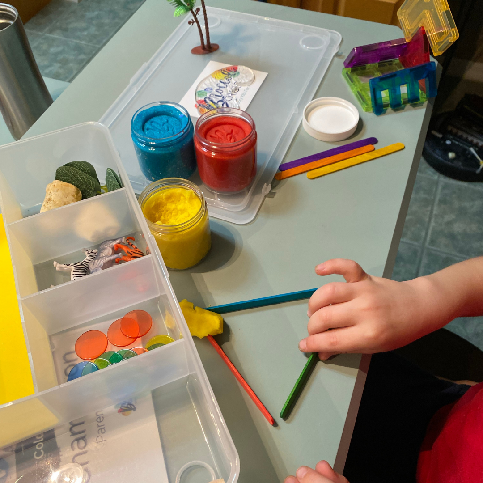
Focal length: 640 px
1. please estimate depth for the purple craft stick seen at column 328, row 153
68.1 cm.
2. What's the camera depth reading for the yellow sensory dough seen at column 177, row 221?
59.0 cm.
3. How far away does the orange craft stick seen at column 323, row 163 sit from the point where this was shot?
67.4 cm.
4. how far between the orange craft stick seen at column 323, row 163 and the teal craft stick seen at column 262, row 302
18.0 cm.
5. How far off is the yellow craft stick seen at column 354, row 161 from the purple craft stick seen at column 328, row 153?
2.9 cm.
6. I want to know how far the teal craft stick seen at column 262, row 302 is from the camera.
57.9 cm.
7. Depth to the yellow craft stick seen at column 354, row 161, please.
67.5 cm.
